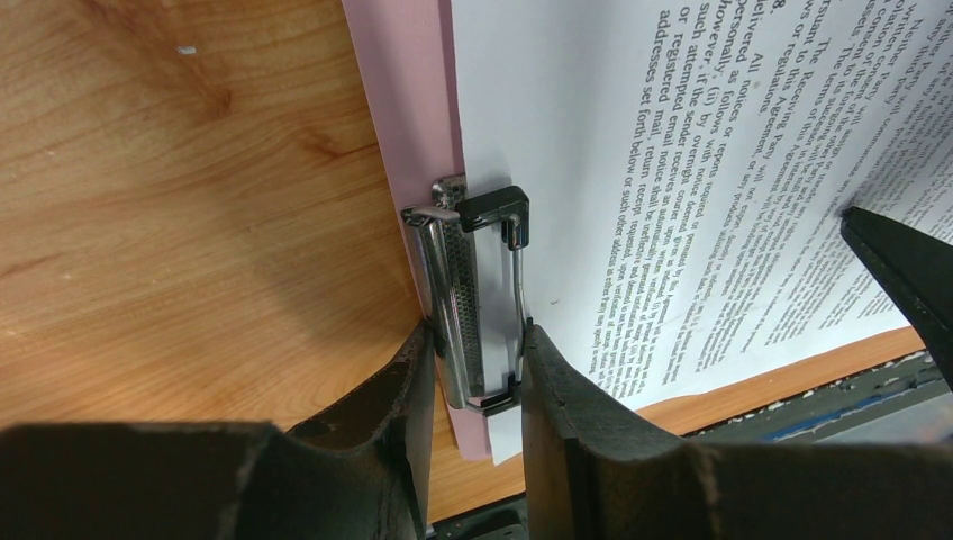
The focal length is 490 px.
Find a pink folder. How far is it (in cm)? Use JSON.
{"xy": [401, 36], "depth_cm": 8.4}
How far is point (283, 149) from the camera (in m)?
0.095
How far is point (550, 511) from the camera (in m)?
0.077
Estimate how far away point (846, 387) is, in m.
0.323
